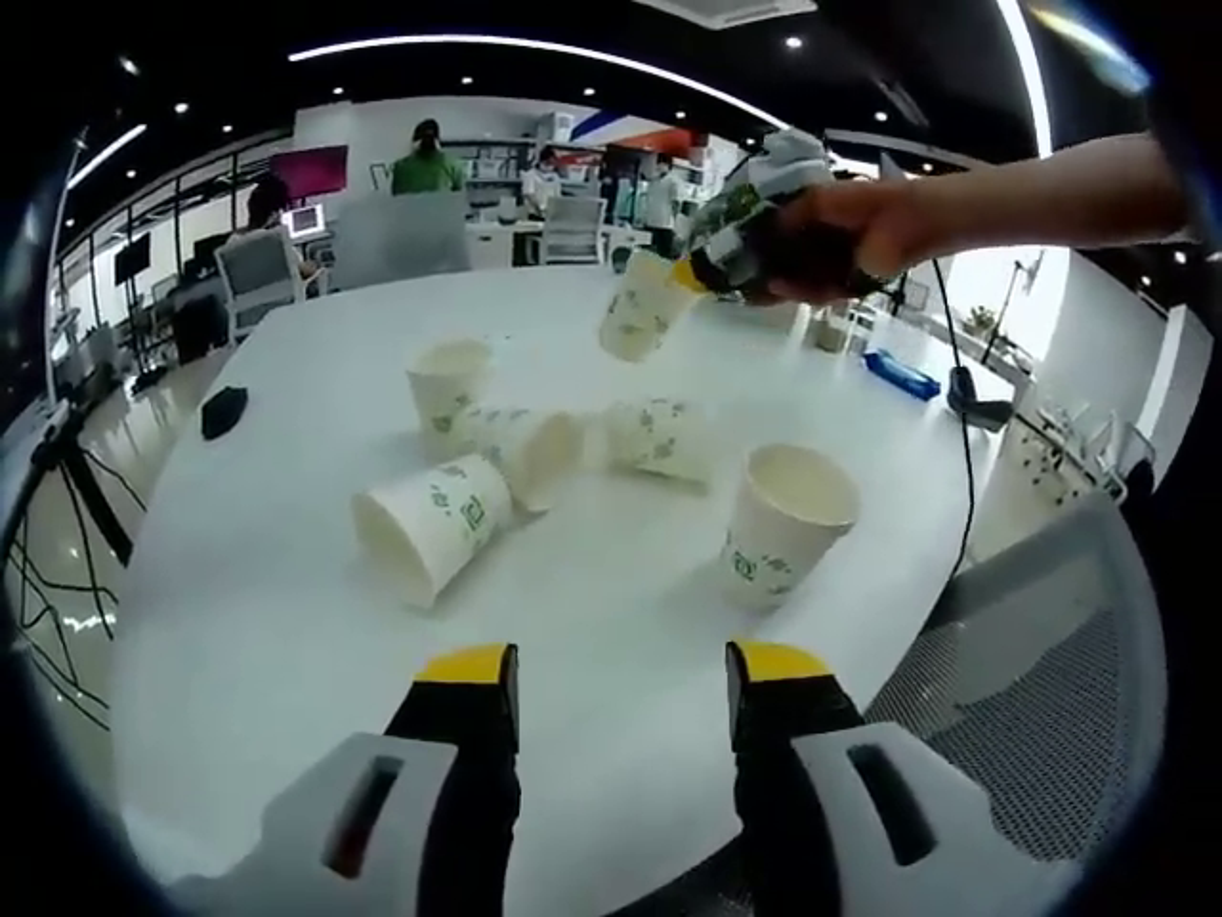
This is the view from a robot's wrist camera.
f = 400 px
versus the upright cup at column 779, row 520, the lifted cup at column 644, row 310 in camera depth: farther
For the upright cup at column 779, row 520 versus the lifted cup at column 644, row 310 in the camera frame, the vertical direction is down.
